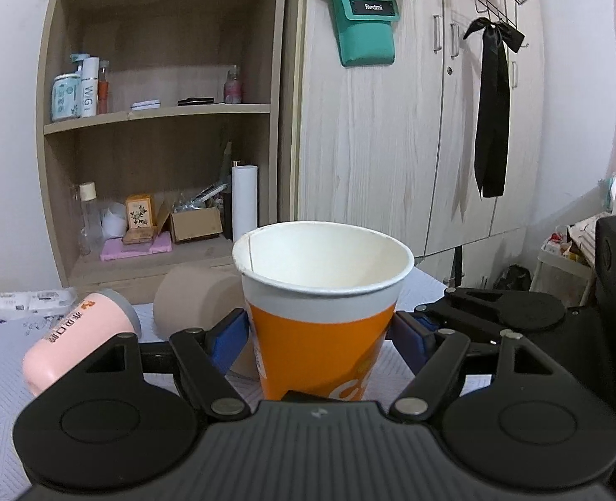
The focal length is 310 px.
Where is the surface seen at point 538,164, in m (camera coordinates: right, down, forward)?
(0.993, -0.366, 1.041)

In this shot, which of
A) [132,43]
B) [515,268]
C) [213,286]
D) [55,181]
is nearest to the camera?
[213,286]

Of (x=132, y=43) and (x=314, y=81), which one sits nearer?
(x=314, y=81)

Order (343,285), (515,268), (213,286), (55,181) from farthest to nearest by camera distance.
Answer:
(515,268) → (55,181) → (213,286) → (343,285)

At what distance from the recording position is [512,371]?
0.211ft

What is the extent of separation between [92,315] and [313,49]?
21.56 inches

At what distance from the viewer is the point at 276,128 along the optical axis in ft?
1.932

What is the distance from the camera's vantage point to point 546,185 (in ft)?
3.374

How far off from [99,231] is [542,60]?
1682 mm

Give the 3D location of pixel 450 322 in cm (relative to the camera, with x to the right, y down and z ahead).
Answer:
(8.1, 4.1, 16.2)

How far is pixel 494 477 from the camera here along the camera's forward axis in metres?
0.035

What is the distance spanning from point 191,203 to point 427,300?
0.605m

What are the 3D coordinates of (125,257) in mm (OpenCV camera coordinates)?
(-405, 18, 612)

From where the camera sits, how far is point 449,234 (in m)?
0.848

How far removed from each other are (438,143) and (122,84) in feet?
2.736

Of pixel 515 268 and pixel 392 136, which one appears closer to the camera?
pixel 392 136

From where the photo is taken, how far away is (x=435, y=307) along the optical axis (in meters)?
0.177

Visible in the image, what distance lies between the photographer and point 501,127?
0.624m

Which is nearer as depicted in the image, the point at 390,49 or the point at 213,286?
the point at 213,286

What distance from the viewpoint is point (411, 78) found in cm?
60.3

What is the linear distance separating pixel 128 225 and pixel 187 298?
59.5 cm

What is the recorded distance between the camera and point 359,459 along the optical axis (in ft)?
0.150

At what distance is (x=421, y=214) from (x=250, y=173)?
17.13 inches
